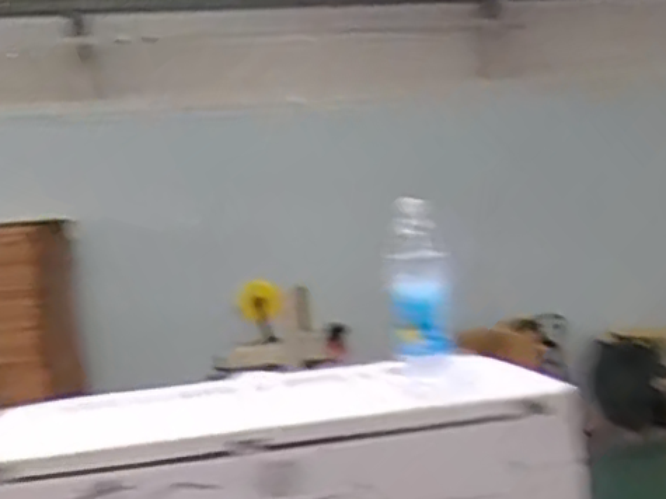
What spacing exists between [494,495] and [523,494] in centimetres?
3.2

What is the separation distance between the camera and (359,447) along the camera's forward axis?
872 mm

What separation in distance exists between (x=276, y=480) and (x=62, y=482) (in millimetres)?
210

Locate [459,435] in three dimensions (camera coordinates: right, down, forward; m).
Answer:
(0.132, 0.195, 0.874)

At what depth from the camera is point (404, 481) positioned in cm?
88.5

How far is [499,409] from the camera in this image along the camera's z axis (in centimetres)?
87.2

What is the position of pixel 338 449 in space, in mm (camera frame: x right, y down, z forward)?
(6, 208, 872)

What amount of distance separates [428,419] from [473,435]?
5.1cm

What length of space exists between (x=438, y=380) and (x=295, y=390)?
198mm

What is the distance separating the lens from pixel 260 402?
1.14m

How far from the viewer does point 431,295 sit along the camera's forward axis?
1081 mm

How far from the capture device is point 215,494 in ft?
2.80

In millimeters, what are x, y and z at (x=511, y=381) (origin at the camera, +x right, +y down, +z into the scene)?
(232, 173, 1084)

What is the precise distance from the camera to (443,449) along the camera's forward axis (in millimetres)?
878

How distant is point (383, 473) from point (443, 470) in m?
0.06

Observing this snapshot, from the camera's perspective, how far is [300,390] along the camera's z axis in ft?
3.74

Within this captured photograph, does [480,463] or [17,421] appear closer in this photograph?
[480,463]

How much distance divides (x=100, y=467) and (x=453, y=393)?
1.538 feet

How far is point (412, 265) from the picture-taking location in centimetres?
108.5

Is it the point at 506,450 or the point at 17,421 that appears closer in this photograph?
the point at 506,450

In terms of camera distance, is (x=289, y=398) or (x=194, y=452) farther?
(x=289, y=398)
